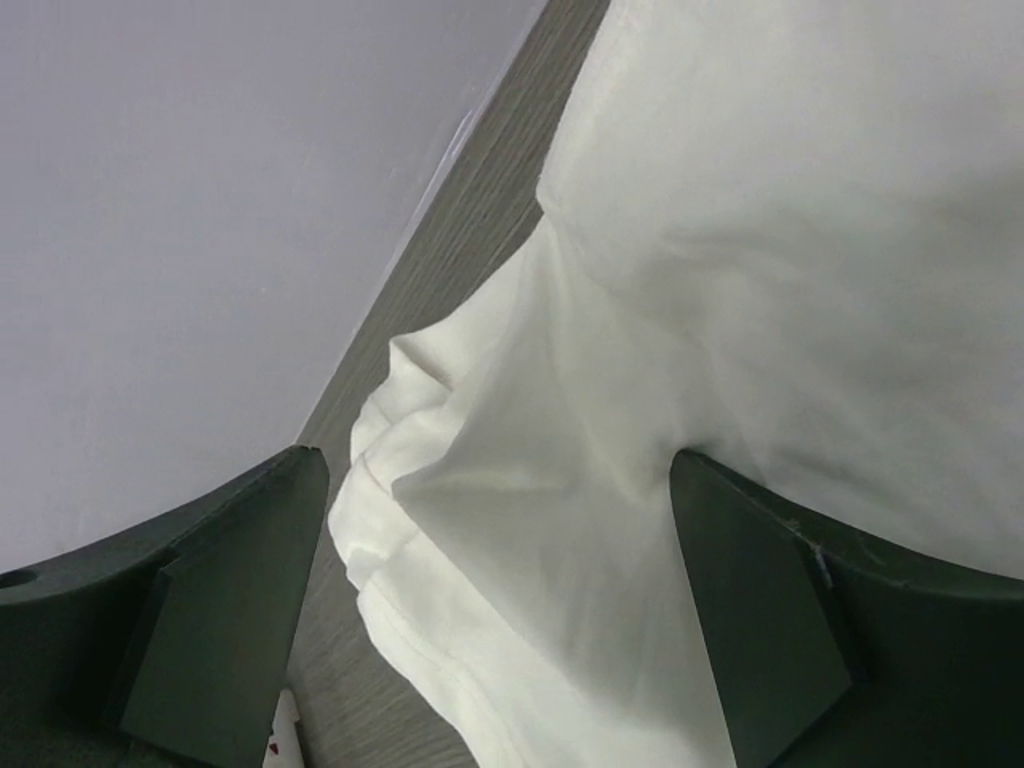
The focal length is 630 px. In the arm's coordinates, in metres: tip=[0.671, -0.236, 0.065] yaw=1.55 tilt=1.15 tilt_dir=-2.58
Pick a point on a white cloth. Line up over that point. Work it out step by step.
White cloth: at (765, 276)
Where the gripper would land: (542, 459)
Gap right in the picture ≈ 0.053 m
Gap up in the picture ≈ 0.041 m
Picture right, in the arm's axes = (cos(yaw), sin(yaw)) = (cos(1.55), sin(1.55)) = (0.021, 1.000)
Picture up, in the arm's axes = (-sin(yaw), cos(yaw)) = (-1.000, 0.021)
Move = gap right × picture right + gap up × picture up = 0.053 × (0.021, 1.000) + 0.041 × (-1.000, 0.021) = (-0.040, 0.054) m
New position = tip + move = (0.671, -0.236) + (-0.040, 0.054) = (0.631, -0.182) m
Length of the move = √((-0.040)² + 0.054²) = 0.067 m
Lined up to begin with (within 0.02 m)? 0.067 ≥ 0.02, so no
